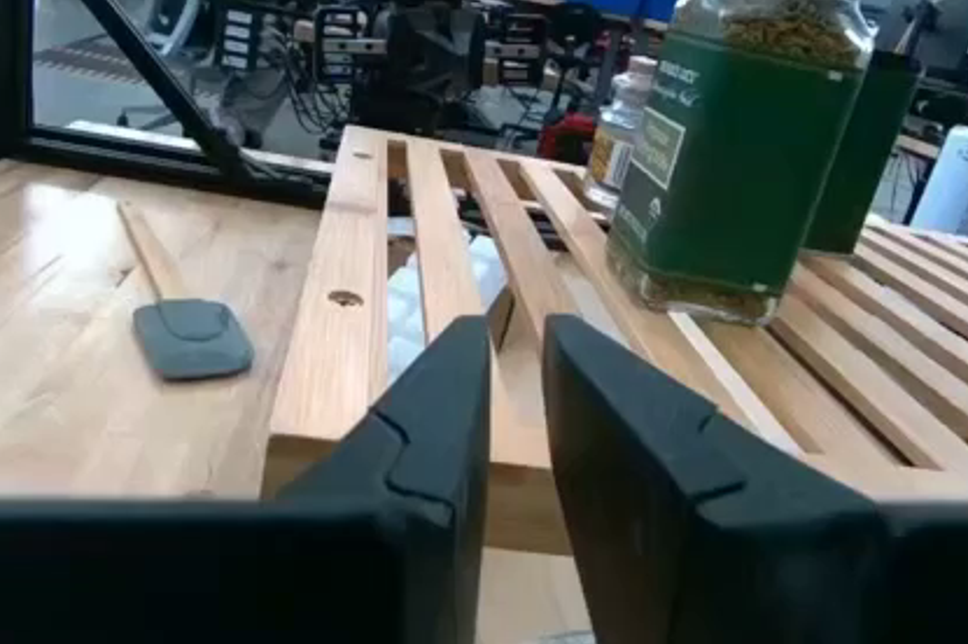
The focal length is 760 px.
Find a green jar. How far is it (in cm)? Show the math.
Location: (766, 50)
Edge pixels: (656, 80), (838, 141)
Apparent size = √((838 − 656)² + (141 − 80)²) = 192 px
Real size ≈ 4.9 cm
Distance = focal length × real size ÷ apparent size = 760 × 4.9 ÷ 192 = 19.4 cm
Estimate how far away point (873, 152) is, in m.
0.29
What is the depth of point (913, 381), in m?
0.20
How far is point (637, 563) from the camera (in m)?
0.07
